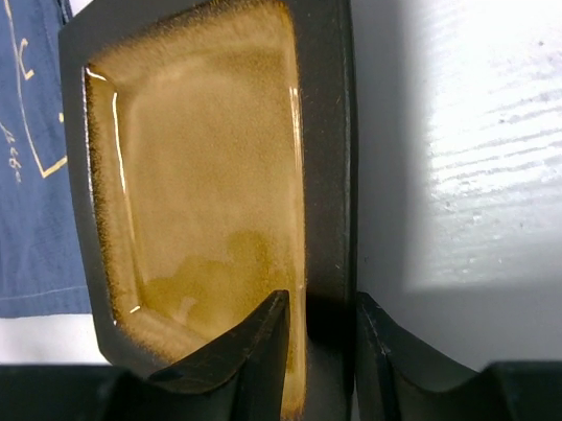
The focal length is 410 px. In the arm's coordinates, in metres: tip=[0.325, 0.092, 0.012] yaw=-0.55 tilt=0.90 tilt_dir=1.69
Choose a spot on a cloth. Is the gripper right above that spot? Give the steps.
Cloth: at (36, 272)
Spot straight below the gripper: (319, 299)
Offset right in the image ≈ -0.308 m
Offset up in the image ≈ -0.040 m, ignoring height (the point only appears above the landing spot because of the viewpoint)
Image right, in the arm's axes = (cos(yaw), sin(yaw)) = (cos(-0.55), sin(-0.55)) = (0.853, -0.523)
Image up, in the arm's axes = (-sin(yaw), cos(yaw)) = (0.523, 0.853)
Move = offset right × image right + offset up × image up = -0.308 × (0.853, -0.523) + (-0.040) × (0.523, 0.853) = (-0.284, 0.127) m
New position = tip + move = (0.325, 0.092) + (-0.284, 0.127) = (0.041, 0.219) m
Length of the move = √((-0.284)² + 0.127²) = 0.311 m
Lined up (within 0.02 m)? 0.311 ≥ 0.02, so no
